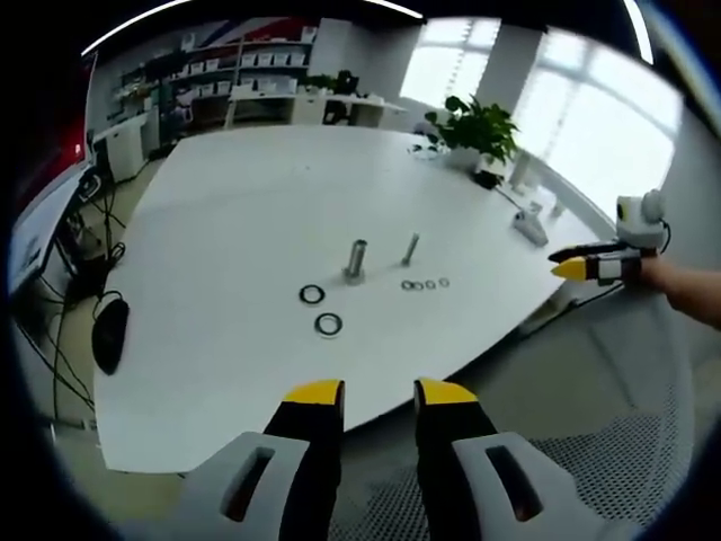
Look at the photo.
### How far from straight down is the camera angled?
46°

